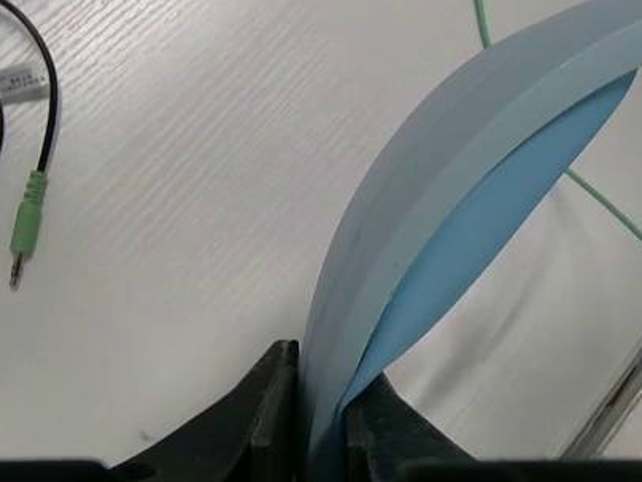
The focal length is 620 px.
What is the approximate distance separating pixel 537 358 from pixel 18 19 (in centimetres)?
30.2

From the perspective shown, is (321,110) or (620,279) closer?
(321,110)

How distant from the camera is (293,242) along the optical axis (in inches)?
11.75

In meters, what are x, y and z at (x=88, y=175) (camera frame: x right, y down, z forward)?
(-0.098, -0.027, 0.269)

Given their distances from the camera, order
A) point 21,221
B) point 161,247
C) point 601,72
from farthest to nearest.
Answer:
point 161,247 → point 21,221 → point 601,72

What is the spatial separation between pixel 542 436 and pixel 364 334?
0.940ft

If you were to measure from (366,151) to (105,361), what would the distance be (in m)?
0.156

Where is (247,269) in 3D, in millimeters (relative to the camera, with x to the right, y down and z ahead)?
(-34, 14, 291)

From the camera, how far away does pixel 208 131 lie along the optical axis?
0.286 meters

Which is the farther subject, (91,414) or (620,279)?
(620,279)

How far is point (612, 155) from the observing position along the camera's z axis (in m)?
0.361

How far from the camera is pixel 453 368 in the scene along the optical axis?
32.6 cm

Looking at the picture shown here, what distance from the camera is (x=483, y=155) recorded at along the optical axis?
0.321ft

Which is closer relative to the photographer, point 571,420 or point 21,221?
point 21,221

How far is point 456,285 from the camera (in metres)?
0.109

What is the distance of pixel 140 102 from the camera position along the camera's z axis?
10.89 inches

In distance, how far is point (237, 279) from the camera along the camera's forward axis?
0.289 metres

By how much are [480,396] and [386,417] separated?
25.6cm

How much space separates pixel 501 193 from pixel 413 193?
0.016m

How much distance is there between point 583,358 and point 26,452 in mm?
295

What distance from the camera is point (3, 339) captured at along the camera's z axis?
25.7 centimetres

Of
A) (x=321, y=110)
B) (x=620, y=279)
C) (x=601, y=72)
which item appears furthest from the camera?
(x=620, y=279)

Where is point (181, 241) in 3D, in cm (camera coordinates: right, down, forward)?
(-6.2, 0.0, 28.2)
